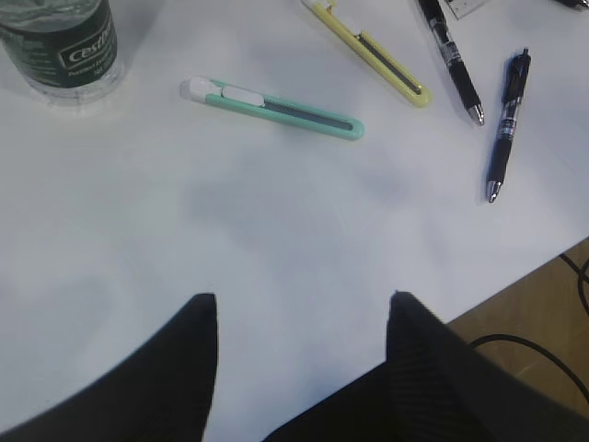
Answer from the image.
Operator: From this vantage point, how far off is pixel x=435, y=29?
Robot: approx. 37.6 cm
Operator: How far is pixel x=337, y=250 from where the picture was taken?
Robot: approx. 31.3 cm
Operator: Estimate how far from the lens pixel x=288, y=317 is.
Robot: approx. 29.3 cm
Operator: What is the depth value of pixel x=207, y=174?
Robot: approx. 30.4 cm
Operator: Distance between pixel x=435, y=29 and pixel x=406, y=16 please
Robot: approx. 2.6 cm
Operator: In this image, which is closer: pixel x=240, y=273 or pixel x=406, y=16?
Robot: pixel x=240, y=273
